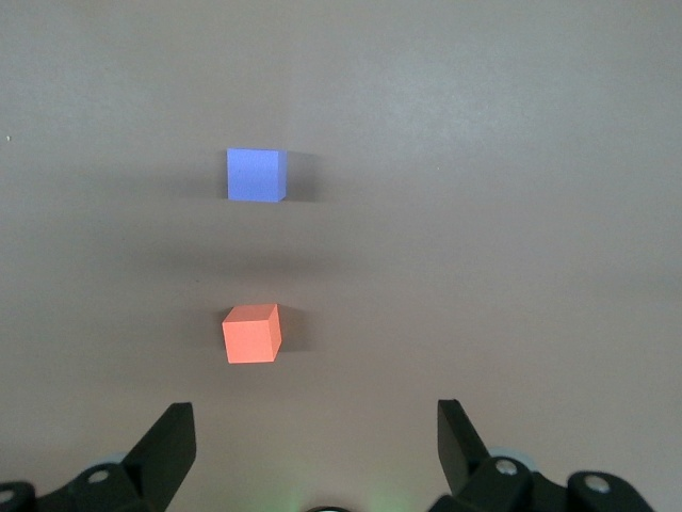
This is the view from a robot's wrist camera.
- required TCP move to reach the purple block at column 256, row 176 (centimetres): 9 to the left, 12 up, 33 forward
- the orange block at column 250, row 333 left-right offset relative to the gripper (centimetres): 11 to the left
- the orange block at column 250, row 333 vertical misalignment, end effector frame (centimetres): 8 down
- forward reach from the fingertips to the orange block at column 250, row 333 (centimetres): 37
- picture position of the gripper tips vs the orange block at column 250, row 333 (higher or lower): lower
